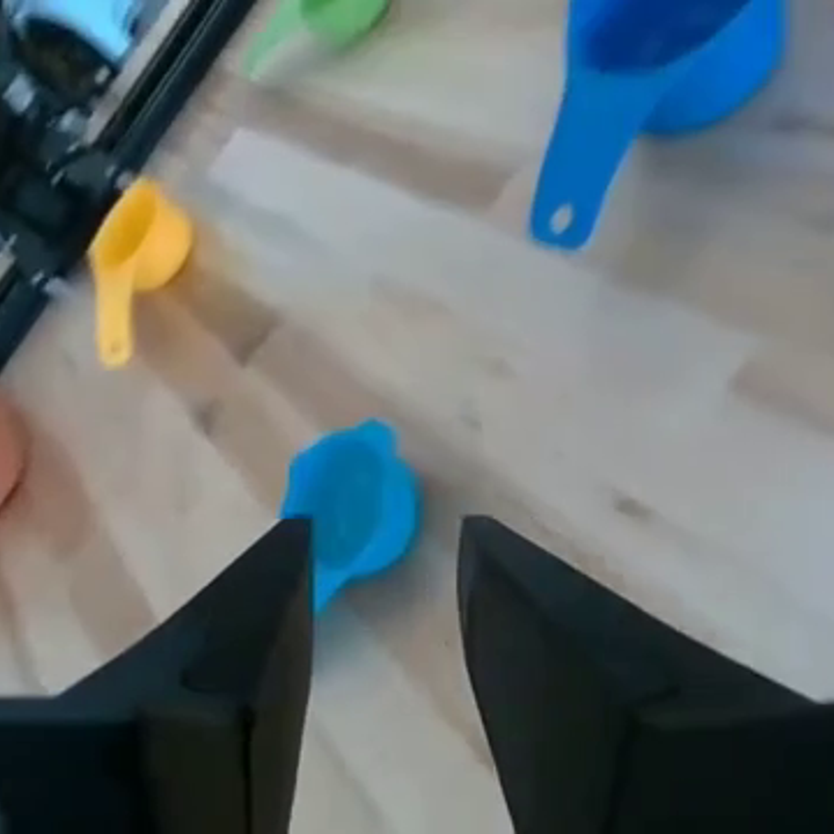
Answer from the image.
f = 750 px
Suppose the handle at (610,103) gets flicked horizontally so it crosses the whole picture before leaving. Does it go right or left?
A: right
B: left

B

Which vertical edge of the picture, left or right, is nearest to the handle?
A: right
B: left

A

